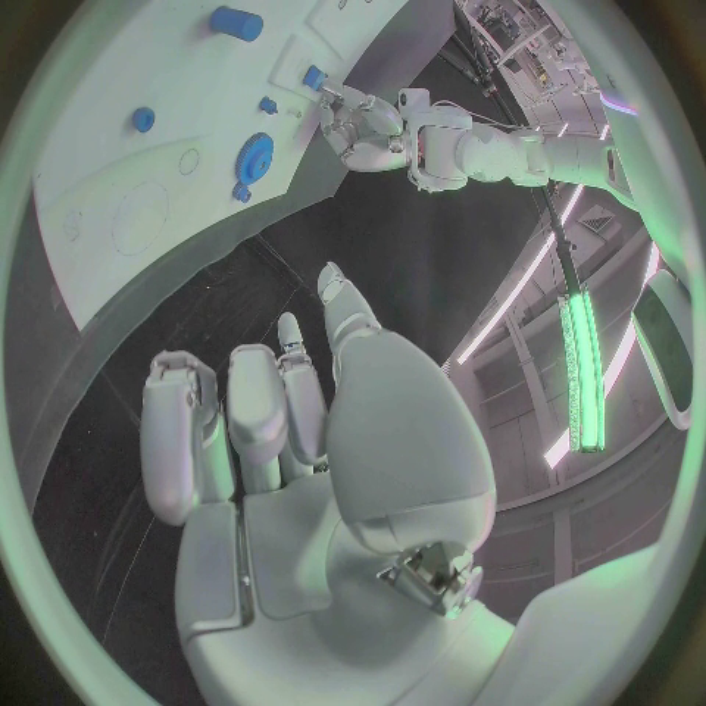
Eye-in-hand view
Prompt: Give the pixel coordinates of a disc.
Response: (258,155)

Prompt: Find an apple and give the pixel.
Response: Can't see any apple.

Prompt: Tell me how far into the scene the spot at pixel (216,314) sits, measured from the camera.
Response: 70.4 cm.

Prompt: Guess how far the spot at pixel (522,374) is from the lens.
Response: 201.4 cm.

